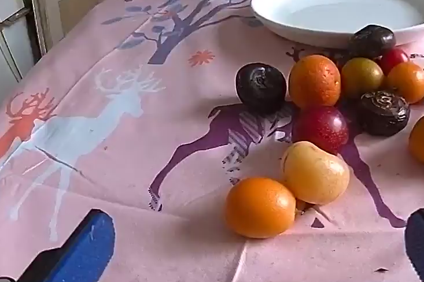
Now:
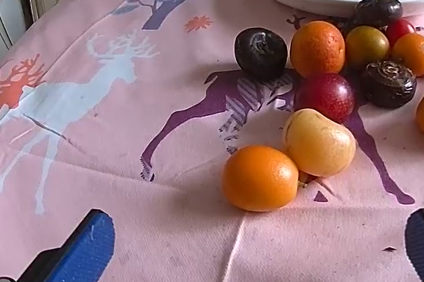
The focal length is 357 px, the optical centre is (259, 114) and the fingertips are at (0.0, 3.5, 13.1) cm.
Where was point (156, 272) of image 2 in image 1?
out of view
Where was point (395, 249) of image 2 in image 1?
[387, 270]
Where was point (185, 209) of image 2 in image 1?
[190, 237]
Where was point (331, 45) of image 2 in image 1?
[326, 79]
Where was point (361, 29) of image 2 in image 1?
[356, 60]
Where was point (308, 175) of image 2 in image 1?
[305, 203]
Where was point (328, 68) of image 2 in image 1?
[324, 100]
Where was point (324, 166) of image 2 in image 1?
[320, 194]
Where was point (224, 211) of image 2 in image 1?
[227, 238]
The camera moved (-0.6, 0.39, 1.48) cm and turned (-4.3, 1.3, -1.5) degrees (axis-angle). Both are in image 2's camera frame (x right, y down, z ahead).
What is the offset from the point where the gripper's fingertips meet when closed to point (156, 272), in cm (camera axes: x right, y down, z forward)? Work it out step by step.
Match in image 1: out of view, so can't triangulate
Depth by eye ~ 16.8 cm
Right of the camera ~ -5.4 cm
Down from the camera ~ 8.3 cm
From the fingertips = (right, down, depth) - fingertips = (-5.4, 8.3, 16.8) - (0.0, 3.5, 13.1) = (-5.4, 4.8, 3.7) cm
Between the fingers? no
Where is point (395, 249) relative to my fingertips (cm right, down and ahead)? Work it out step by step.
Match in image 1: (387, 270)
Lens distortion: noticeable, but triangulation still works here
Corrected for the turn = (387, 270) rotated by (4.3, -1.3, 1.5) degrees = (371, 241)
Parallax in x = 371 - 395 = -24 px
Pixels from centre = 371 - 259 = 112 px
Depth = (focal length * move right - pixels from centre * move ahead) / parallax = (357 * (-0.6) - 112 * 1.48) / (-24) = (-214.2 - 165.76) / (-24) = -379.96 / (-24) = 15.8 cm
Right of the camera ~ 6.8 cm
Down from the camera ~ 6.7 cm
From the fingertips = (right, down, depth) - fingertips = (6.8, 6.7, 15.8) - (0.0, 3.5, 13.1) = (6.8, 3.2, 2.7) cm
Between the fingers? no
